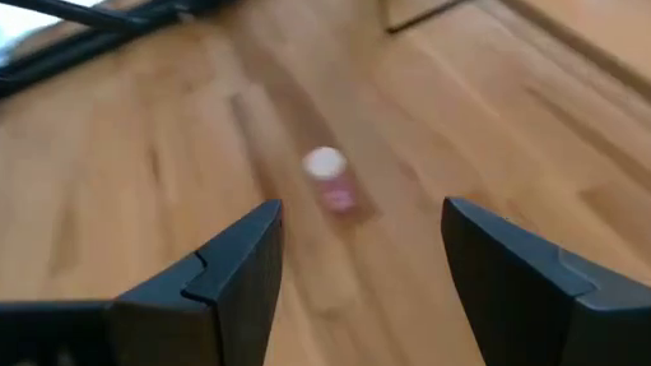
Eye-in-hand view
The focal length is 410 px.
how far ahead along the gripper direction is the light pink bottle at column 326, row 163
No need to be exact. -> 19 cm more.
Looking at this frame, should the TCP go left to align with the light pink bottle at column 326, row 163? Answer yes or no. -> Yes.
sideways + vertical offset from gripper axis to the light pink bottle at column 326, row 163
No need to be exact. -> Move 1 cm to the left and 7 cm down.
